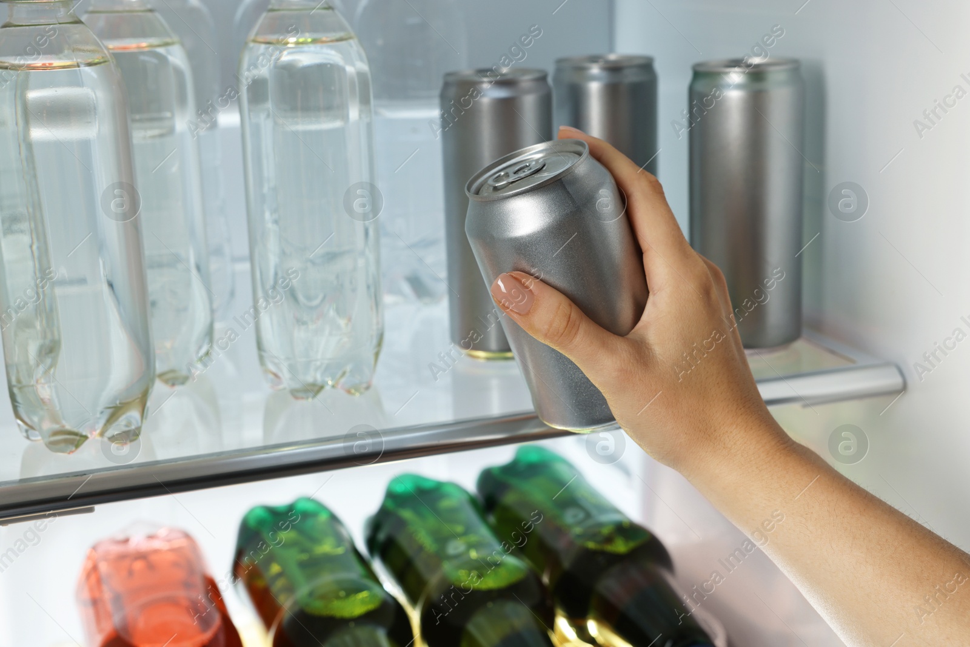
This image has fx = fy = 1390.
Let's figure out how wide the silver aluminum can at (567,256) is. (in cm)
about 6.4 cm
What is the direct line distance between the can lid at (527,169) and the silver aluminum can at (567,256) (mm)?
about 47 mm
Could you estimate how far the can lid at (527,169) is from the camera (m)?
about 0.576 m
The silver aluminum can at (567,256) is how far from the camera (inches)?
about 21.7 in
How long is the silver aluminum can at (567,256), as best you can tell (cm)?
about 11.7 cm
